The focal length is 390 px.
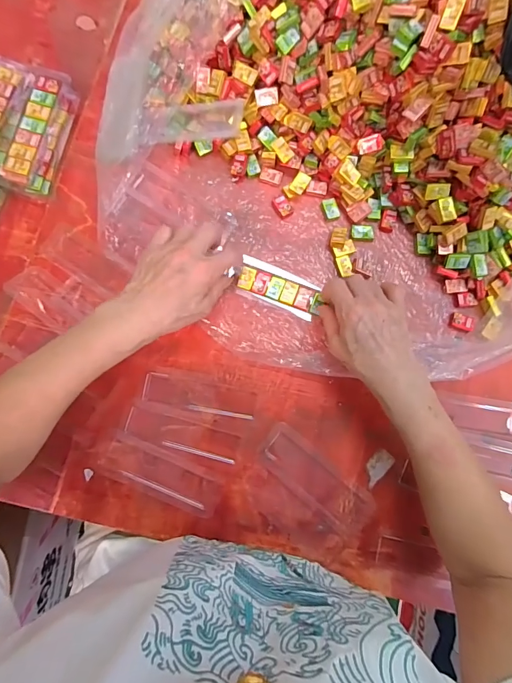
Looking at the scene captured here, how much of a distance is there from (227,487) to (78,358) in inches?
8.20

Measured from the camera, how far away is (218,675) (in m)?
0.231

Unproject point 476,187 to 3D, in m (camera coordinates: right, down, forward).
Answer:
(0.239, -0.166, 0.420)

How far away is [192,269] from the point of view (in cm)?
35.3

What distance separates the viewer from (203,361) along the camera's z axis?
44.0 cm

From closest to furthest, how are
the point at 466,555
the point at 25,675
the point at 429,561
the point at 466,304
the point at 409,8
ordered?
the point at 25,675, the point at 466,555, the point at 409,8, the point at 429,561, the point at 466,304

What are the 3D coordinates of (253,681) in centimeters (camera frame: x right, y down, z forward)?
(-0.1, 18.8, 21.5)

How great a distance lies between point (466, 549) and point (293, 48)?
53.4 cm

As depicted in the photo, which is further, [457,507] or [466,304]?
[466,304]

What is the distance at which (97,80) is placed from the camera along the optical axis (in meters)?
0.485

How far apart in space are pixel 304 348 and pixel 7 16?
55.9 cm

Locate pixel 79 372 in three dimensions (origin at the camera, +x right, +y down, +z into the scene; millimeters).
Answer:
(-151, 27, 333)

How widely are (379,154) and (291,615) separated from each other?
47.1 cm

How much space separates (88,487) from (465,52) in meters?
0.580

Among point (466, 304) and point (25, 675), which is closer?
point (25, 675)

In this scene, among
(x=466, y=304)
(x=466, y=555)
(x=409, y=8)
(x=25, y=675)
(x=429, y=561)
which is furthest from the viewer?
(x=466, y=304)

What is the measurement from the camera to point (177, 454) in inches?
16.49

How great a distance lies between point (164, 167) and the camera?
1.543ft

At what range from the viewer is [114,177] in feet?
1.452

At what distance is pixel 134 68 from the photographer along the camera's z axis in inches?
16.52

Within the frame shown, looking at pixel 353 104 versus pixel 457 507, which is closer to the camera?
pixel 457 507

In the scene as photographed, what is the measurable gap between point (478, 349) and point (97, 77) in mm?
571

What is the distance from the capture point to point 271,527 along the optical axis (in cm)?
41.8
